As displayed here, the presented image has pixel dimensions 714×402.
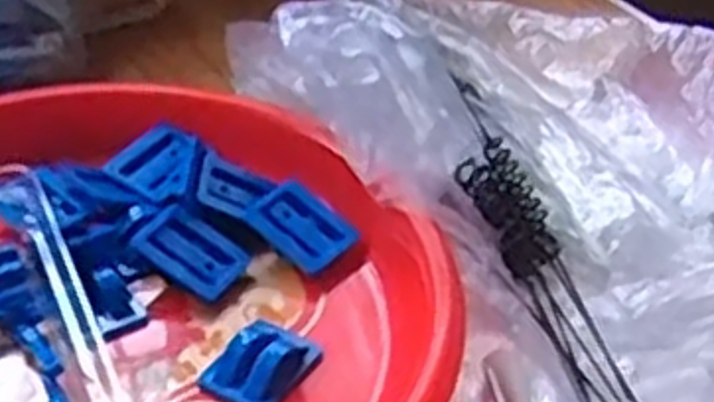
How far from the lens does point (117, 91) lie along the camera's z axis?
0.613m

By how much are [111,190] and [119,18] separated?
0.184 m

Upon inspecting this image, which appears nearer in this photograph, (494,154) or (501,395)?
(501,395)

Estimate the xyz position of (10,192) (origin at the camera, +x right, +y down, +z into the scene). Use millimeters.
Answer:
(-154, -4, 574)

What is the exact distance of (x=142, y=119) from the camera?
2.018 ft

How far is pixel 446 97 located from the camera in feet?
1.751

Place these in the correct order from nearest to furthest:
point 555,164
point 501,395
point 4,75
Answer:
point 501,395
point 555,164
point 4,75

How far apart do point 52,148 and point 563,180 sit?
24.0 centimetres

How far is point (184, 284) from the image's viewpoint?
547mm

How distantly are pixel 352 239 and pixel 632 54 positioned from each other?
164mm

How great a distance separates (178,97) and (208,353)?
0.479 feet

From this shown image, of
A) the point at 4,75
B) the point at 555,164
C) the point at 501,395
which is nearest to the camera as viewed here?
the point at 501,395

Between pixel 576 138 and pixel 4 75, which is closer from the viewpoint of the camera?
pixel 576 138

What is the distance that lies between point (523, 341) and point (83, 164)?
0.750ft

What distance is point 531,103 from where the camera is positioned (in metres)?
0.601

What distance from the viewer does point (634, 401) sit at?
0.500m

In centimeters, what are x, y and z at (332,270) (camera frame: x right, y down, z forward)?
(-1.1, 3.2, 56.8)

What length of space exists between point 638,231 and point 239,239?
179 mm

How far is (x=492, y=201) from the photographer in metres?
0.570

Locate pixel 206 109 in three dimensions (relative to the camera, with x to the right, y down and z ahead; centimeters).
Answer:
(-7.2, -4.4, 61.2)

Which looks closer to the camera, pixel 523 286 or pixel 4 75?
pixel 523 286

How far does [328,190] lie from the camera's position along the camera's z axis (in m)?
0.593

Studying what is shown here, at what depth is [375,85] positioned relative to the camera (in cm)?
52.1
